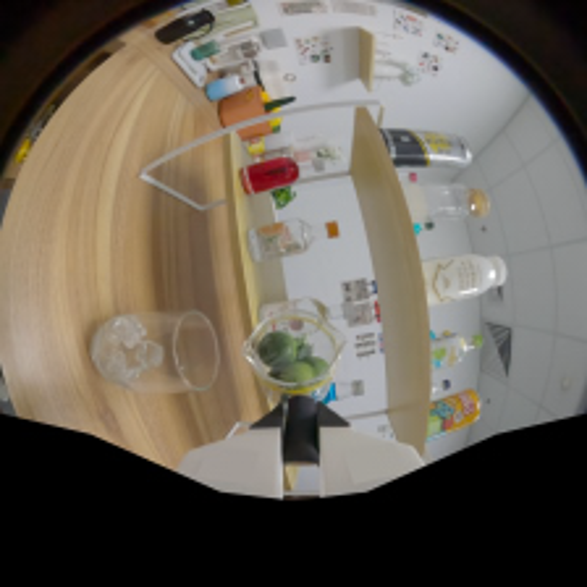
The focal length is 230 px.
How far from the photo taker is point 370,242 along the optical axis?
1.180ft

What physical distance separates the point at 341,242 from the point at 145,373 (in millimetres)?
2022

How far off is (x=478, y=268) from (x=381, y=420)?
91.43 inches

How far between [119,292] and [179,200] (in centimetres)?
22.7

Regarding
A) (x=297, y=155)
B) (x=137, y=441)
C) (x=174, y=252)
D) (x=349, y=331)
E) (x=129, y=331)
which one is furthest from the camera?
(x=349, y=331)

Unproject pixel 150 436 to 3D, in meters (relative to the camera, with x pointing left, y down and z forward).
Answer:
(0.181, 0.179, 0.203)

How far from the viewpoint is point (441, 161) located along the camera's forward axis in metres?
0.206

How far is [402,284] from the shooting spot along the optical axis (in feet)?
0.769

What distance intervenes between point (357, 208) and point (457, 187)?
1.936 m

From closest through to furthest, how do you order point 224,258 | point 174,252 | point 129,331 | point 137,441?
1. point 129,331
2. point 137,441
3. point 174,252
4. point 224,258

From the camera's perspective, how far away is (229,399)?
43.4 cm

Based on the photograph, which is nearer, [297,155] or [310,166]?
[310,166]

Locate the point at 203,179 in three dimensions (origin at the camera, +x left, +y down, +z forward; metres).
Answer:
(0.211, -0.271, 0.456)

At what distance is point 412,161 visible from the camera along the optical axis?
0.216 m

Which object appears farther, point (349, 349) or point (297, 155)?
point (349, 349)

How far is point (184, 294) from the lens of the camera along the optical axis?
0.359 m

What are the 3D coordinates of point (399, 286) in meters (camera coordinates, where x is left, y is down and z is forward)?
(-0.122, -0.009, 0.245)

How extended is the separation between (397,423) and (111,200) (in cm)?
52.4

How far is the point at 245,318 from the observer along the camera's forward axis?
21.9 cm

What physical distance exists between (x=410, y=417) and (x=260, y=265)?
10.71 inches

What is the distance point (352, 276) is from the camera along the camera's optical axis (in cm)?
200.0

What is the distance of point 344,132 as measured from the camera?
1164mm

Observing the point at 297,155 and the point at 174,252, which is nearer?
the point at 174,252
